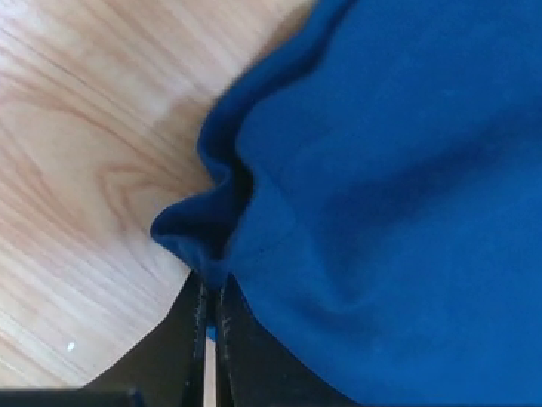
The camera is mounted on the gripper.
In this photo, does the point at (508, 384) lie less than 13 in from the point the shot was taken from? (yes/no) Yes.
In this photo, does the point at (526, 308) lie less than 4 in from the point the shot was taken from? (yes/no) No.
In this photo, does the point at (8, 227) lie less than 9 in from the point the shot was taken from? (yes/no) Yes.
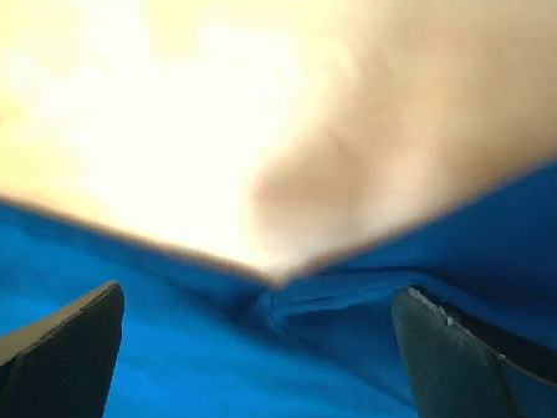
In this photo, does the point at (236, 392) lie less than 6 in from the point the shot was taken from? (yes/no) No.
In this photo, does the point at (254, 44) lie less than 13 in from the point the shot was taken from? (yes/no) Yes.
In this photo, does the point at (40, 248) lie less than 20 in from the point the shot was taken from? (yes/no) Yes.
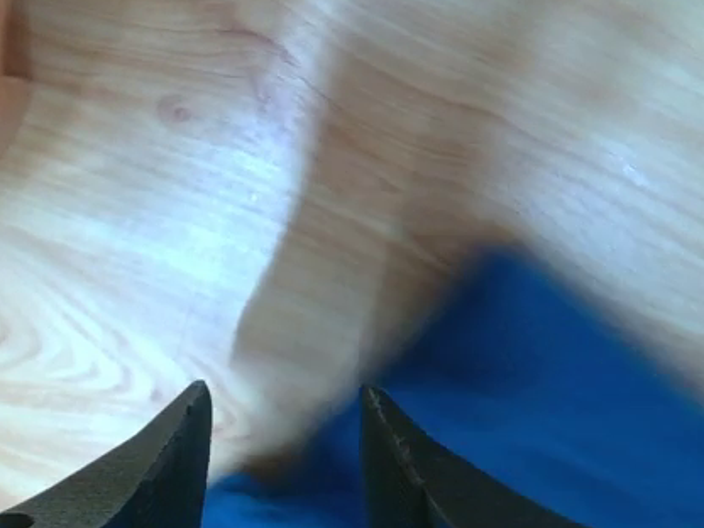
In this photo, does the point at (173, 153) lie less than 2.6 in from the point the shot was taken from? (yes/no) No.
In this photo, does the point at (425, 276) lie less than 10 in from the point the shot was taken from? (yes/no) Yes.
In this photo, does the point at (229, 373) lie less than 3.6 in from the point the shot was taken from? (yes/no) No.
